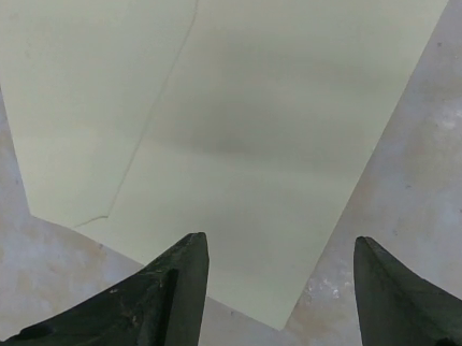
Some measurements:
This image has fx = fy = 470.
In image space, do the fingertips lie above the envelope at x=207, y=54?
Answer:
No.
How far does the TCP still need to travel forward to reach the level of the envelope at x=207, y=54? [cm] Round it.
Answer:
7 centimetres more.
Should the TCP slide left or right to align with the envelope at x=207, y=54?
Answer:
My answer: left.
